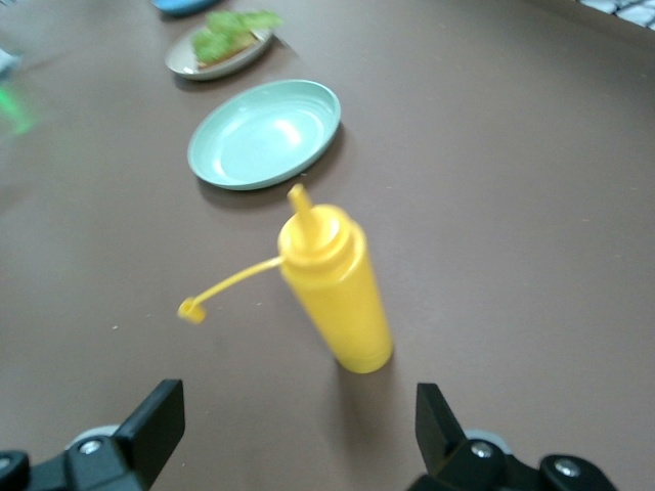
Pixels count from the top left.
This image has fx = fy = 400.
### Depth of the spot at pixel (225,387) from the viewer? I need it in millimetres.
I'd estimate 328 millimetres.

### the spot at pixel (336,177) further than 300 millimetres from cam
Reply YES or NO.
YES

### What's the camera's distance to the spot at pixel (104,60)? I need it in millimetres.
The camera is 848 millimetres from the spot at pixel (104,60).

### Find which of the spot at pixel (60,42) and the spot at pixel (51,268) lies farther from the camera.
Farther: the spot at pixel (60,42)

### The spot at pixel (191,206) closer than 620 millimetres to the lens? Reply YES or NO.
YES

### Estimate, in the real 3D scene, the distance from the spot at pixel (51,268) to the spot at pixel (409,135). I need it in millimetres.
My estimate is 459 millimetres.

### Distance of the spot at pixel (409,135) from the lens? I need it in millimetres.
Its depth is about 454 millimetres.

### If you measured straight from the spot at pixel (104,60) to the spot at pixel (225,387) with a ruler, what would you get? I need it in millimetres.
Roughly 837 millimetres in a straight line.

